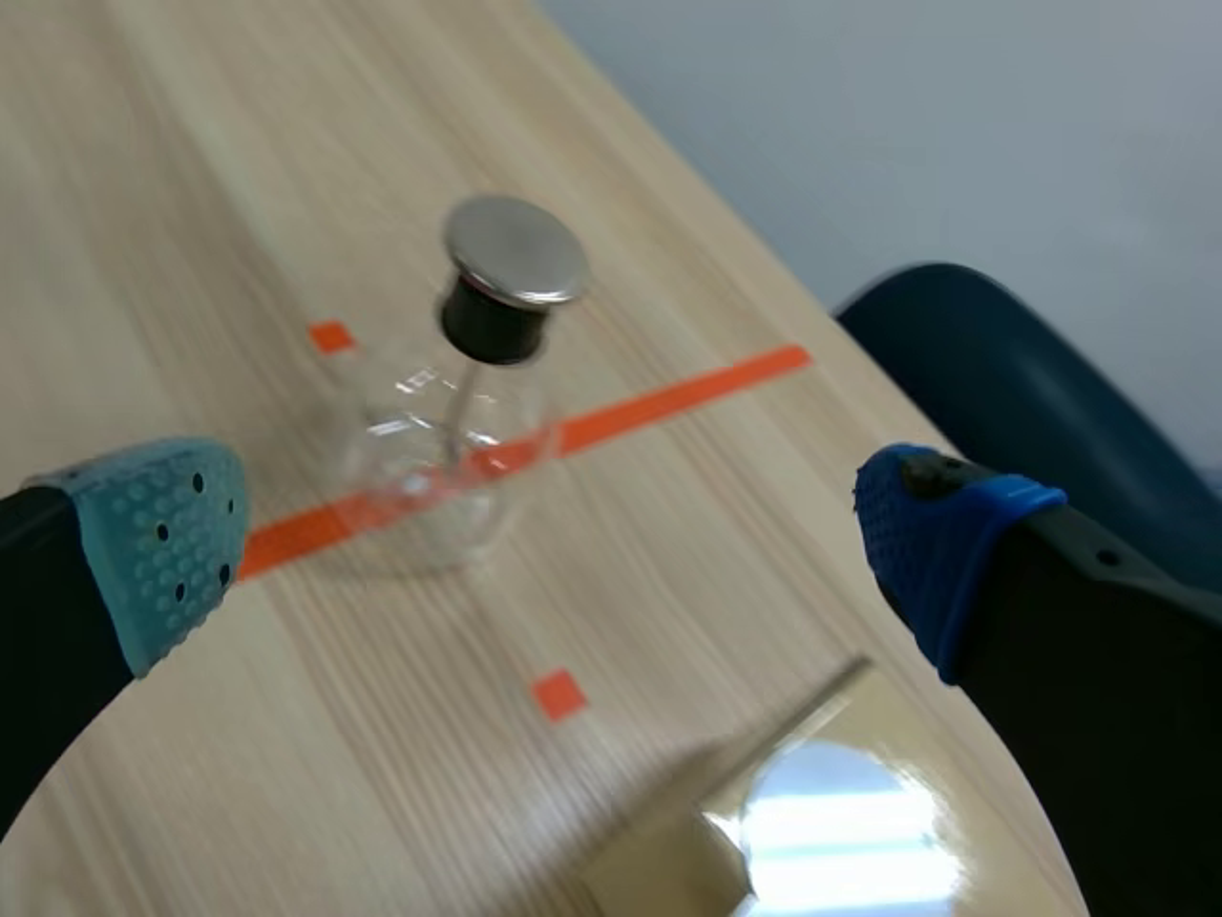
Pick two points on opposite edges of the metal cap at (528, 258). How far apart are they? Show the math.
True size ≈ 5.0 cm
Endpoints: (450, 219), (585, 287)
Size in the image = √((585 − 450)² + (287 − 219)²) = 151 px
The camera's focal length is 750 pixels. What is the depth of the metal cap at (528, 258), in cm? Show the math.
Depth = focal length × true size / size in the image = 750 × 5.0 / 151 = 24.8 cm
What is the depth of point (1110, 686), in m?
0.07
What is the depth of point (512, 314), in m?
0.25
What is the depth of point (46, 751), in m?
0.08
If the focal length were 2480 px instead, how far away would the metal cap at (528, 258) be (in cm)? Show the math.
Depth = focal length × true size / size in the image = 2480 × 5.0 / 151 = 82.1 cm
